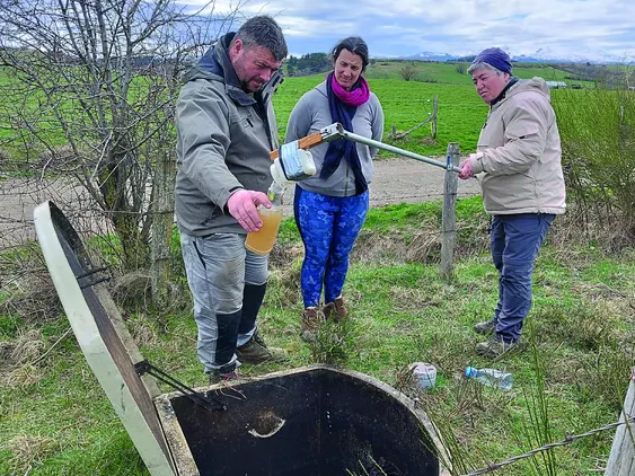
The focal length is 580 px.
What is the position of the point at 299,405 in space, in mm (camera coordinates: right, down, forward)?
(-97, 918, 3184)

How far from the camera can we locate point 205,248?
3.08 meters

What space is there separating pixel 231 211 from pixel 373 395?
1.29 meters

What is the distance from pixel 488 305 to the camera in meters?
4.99

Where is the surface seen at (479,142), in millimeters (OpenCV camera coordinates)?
(1148, -673, 4047)

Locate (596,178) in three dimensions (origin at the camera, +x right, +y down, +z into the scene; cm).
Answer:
(345, -73, 701)

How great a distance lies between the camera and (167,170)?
4.59 m

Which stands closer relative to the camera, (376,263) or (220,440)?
(220,440)

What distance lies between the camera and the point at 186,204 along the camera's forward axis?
3041mm

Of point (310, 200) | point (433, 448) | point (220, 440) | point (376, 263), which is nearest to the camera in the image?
point (433, 448)

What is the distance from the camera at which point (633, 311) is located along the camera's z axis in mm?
4863

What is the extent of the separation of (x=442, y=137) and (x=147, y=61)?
14.5 meters

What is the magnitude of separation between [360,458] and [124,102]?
3100 millimetres

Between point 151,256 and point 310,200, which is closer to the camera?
point 310,200

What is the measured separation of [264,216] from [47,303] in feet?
7.87

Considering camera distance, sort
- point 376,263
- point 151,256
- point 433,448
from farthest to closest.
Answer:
point 376,263 → point 151,256 → point 433,448

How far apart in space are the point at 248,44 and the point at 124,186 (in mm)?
2278

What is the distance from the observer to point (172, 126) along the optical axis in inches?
185

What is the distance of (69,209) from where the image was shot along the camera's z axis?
4529 mm

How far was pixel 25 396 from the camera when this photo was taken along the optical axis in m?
3.66

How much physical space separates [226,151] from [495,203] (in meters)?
1.93

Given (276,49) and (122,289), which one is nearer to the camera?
(276,49)

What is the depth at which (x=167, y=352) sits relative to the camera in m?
4.17
